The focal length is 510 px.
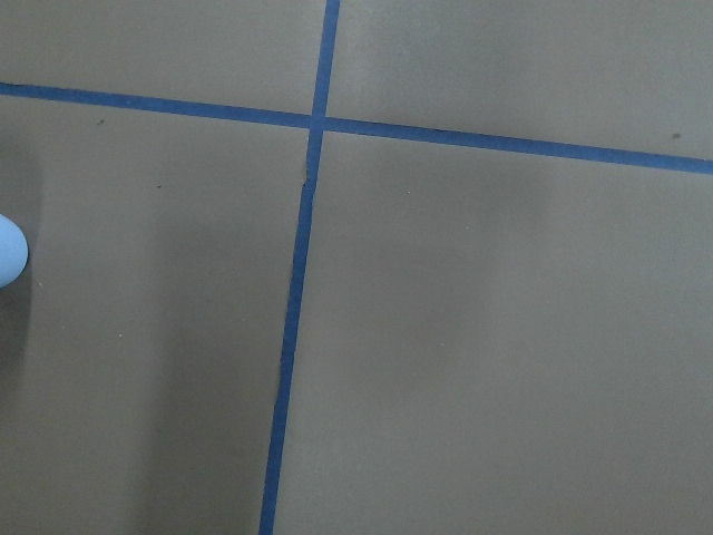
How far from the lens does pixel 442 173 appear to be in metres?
0.37

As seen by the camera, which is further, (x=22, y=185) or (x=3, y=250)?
(x=22, y=185)

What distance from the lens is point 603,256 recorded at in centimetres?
37.0

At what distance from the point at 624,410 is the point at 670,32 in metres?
0.28

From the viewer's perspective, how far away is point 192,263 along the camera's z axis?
0.38 metres

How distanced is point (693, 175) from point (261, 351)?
337mm

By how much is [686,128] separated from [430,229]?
19.9 cm

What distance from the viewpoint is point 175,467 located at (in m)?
0.37

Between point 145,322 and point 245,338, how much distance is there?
7.4 cm

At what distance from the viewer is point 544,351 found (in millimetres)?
369

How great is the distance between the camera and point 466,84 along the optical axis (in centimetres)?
37.5

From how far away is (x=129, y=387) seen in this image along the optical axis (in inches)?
14.73

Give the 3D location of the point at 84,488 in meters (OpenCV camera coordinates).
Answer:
(-0.199, 0.162, 0.373)

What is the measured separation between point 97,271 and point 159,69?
0.510 ft

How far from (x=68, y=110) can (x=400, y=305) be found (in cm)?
28.4

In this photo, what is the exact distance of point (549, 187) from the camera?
0.37m

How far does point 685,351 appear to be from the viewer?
36.8cm

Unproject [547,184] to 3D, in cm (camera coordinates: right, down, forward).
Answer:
(13.7, -5.9, 37.2)

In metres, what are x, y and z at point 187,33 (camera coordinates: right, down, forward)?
(-0.126, -0.171, 0.380)
